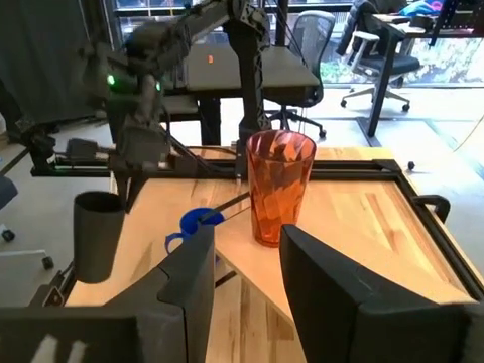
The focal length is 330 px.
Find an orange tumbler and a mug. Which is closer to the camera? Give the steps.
Orange tumbler: pixel (281, 150), depth ≈ 46.3 cm
Mug: pixel (190, 222), depth ≈ 64.0 cm
Compare the depths: 46.3 < 64.0
Answer: orange tumbler
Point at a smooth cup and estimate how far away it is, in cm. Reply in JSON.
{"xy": [98, 210], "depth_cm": 47.0}
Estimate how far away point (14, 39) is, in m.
2.66
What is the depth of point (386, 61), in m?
2.79
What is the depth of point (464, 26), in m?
2.16
